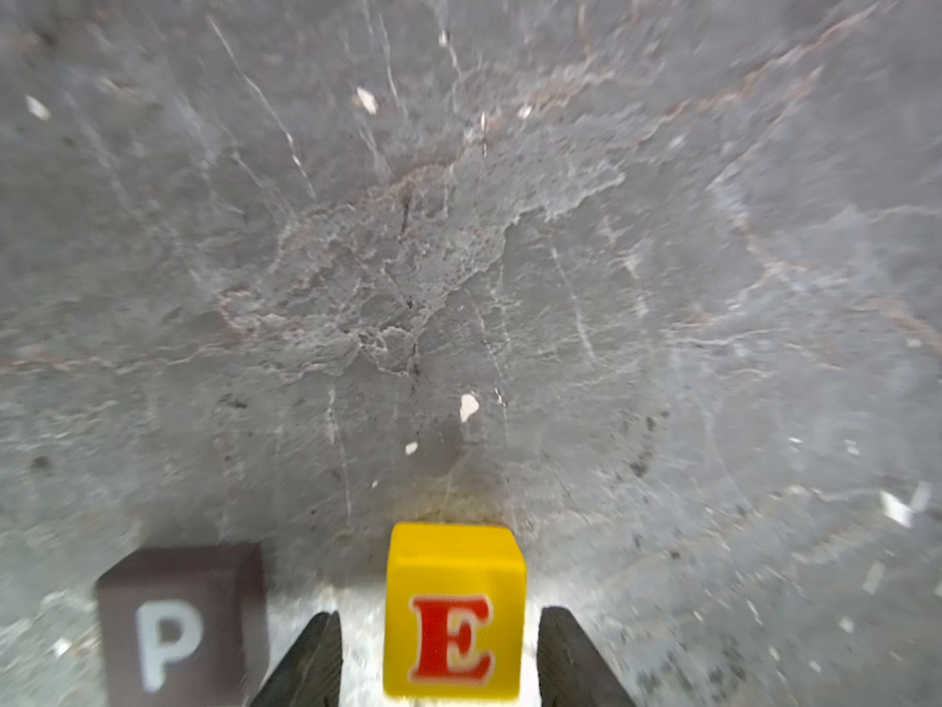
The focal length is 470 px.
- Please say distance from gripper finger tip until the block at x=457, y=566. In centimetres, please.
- 1.4 centimeters
